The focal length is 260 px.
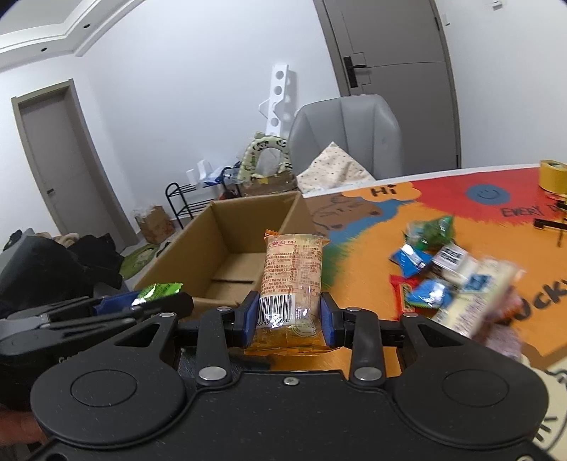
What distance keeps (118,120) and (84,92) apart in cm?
58.7

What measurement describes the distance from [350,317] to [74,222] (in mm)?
2792

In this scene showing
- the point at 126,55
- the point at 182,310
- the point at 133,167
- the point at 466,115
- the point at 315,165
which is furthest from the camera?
the point at 133,167

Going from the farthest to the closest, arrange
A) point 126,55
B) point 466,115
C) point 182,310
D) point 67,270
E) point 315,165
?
point 126,55 → point 466,115 → point 315,165 → point 67,270 → point 182,310

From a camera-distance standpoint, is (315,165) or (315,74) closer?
(315,165)

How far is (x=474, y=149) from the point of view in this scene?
1.405 meters

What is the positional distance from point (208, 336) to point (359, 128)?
3.458 feet

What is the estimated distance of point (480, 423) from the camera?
0.032m

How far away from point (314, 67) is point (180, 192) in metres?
1.580

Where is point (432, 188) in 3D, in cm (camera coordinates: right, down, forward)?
(27.8, -9.0, 46.3)

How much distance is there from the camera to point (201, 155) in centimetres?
209.2

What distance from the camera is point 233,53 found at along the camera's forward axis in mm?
1586

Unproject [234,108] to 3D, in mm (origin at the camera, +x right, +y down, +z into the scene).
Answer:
(-433, -955, 1829)

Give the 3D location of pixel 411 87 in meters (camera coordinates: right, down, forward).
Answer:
(0.844, -1.028, 1.508)

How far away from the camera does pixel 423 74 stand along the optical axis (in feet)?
4.704

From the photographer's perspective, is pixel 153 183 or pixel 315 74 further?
pixel 153 183

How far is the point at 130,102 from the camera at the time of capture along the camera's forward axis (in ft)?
6.212

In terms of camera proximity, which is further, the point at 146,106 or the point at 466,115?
the point at 146,106

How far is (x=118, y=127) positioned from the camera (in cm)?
204.3

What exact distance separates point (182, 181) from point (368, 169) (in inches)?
71.32

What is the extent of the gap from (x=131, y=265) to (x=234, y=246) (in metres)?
2.281

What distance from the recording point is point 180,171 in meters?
2.208

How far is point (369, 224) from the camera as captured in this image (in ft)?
1.374
